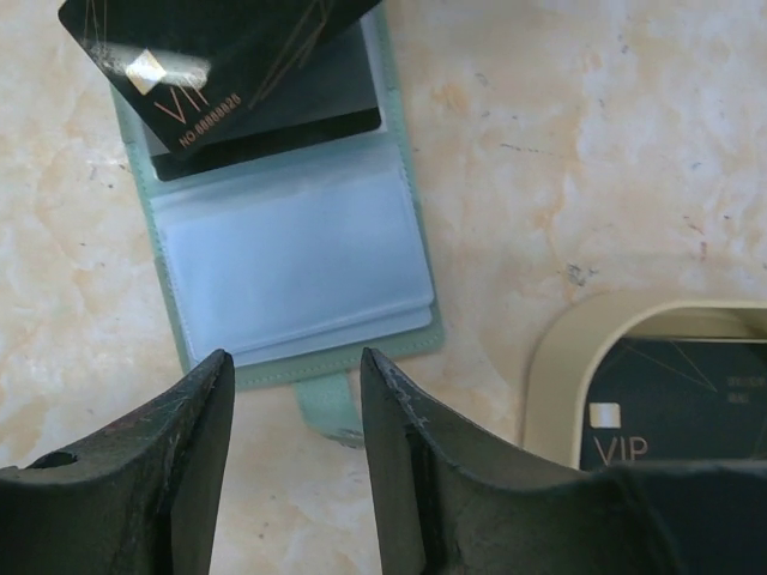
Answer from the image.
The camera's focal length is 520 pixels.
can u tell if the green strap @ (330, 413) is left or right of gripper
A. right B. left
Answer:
A.
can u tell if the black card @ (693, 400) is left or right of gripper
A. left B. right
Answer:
B.
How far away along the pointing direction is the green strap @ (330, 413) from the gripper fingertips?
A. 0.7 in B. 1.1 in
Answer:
A.
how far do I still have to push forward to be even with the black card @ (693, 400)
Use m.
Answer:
0.009 m
